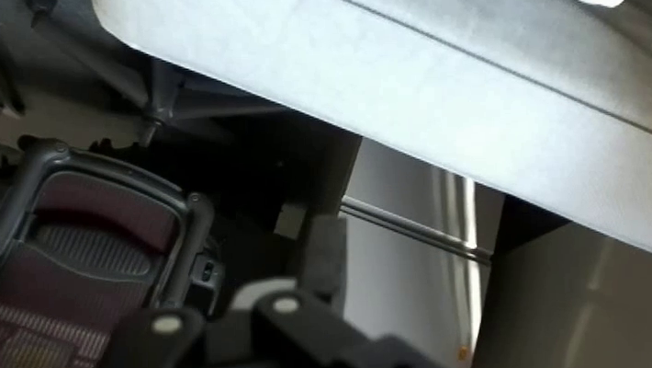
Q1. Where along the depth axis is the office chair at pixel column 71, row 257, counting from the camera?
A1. About 1.4 meters

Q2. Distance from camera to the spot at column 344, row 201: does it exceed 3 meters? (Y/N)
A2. N

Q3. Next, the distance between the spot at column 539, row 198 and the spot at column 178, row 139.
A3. About 1.4 meters

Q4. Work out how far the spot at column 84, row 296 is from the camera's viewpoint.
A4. About 1.4 meters

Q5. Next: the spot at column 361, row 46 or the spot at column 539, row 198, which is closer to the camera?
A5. The spot at column 361, row 46

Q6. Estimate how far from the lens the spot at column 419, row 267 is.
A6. About 1.4 meters

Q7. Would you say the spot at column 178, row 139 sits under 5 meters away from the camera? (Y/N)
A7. Y

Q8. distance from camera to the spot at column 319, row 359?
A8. About 0.1 meters

